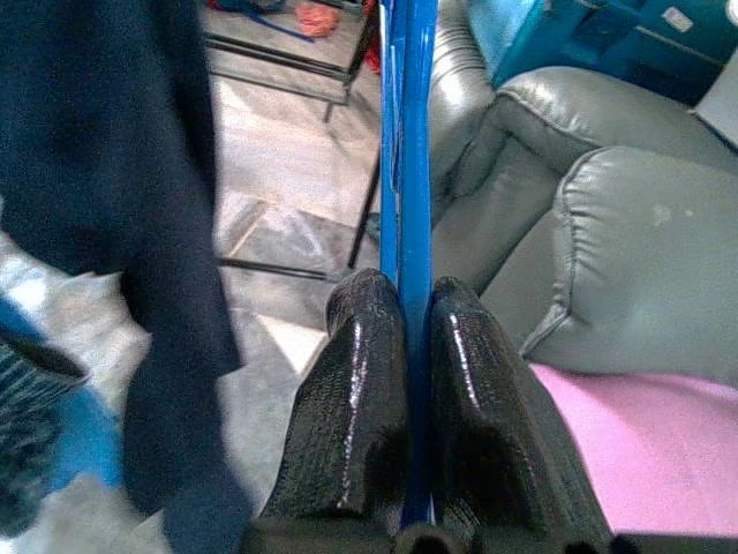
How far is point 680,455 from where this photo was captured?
1.385ft

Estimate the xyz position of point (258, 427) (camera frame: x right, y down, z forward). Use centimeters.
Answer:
(-18.8, 25.8, 78.8)

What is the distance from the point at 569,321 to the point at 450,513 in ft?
1.382

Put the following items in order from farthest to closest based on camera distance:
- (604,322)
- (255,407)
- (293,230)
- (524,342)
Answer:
(293,230)
(255,407)
(524,342)
(604,322)

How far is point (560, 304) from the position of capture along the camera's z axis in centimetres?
46.0

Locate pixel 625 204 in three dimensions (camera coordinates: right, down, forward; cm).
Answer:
(24.7, -6.7, 45.6)

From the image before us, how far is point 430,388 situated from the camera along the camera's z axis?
0.080 meters

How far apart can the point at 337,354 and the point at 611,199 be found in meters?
0.472

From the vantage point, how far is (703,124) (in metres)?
0.620

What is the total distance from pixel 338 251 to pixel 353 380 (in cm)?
98.1

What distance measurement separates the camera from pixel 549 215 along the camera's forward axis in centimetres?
55.7

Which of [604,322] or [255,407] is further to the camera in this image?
[255,407]

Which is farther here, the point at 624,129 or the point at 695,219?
the point at 624,129

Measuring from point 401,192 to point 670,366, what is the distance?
474mm

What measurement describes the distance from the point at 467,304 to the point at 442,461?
2.5 centimetres

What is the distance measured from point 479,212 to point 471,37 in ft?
1.118

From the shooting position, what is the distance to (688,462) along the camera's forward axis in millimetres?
422

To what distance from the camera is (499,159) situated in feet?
2.226

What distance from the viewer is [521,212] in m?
0.625

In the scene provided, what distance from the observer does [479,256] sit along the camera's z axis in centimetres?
72.6

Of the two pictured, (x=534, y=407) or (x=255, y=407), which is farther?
(x=255, y=407)

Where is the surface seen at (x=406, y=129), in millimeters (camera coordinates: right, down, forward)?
(7, -30, 98)

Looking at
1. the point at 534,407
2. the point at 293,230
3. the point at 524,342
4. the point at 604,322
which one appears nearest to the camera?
the point at 534,407
